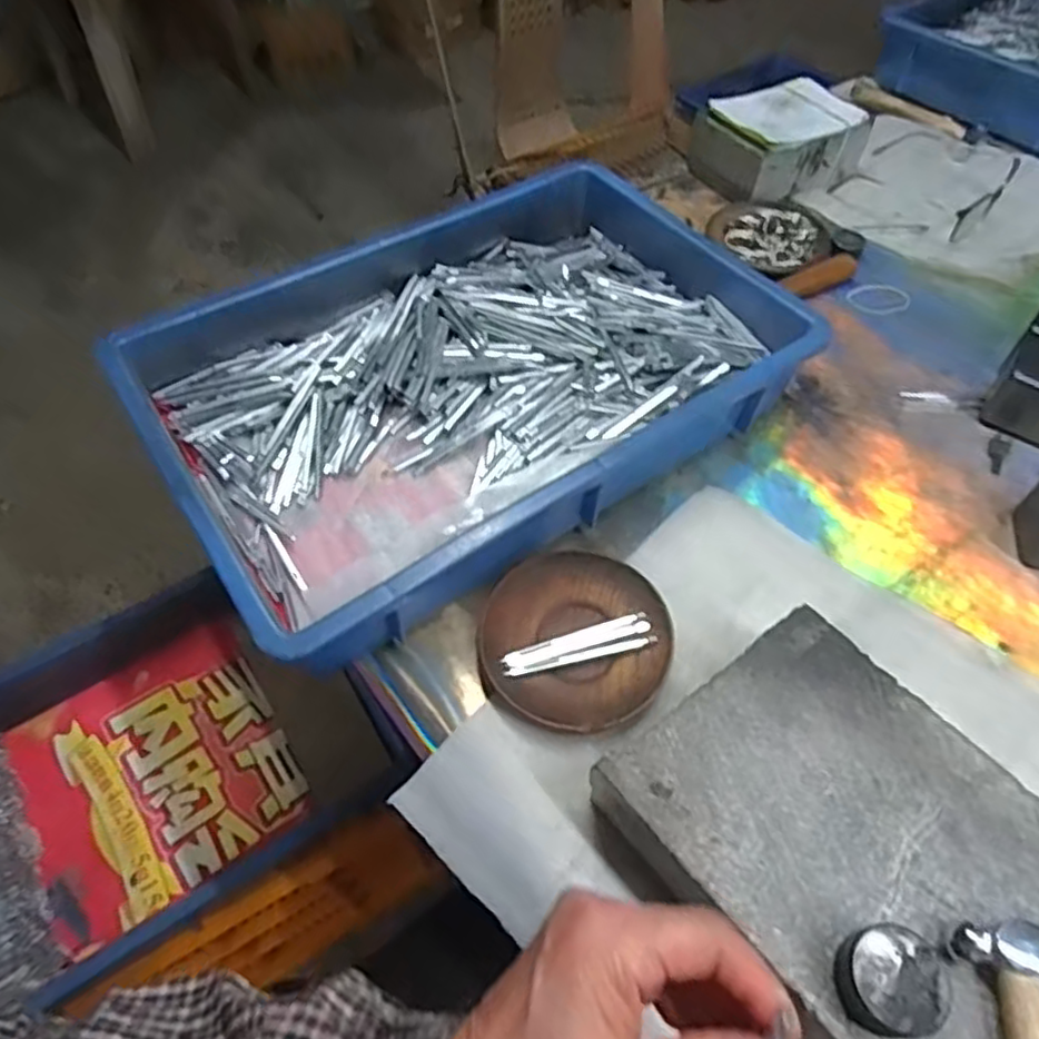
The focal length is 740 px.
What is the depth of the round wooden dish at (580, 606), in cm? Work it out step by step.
Opposite edges: (475, 642), (673, 642)
Actual size ~ 12.1 cm
Apparent size = 673 - 475 = 198 px
Depth = focal length * actual size / apparent size = 740 * 12.1 / 198 = 45.2 cm
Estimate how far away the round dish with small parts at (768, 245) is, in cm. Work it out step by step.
Opposite edges: (728, 204), (814, 262)
Actual size ~ 9.9 cm
Apparent size = sqrt((814 - 728)**2 + (262 - 204)**2) = 104 px
Depth = focal length * actual size / apparent size = 740 * 9.9 / 104 = 70.4 cm
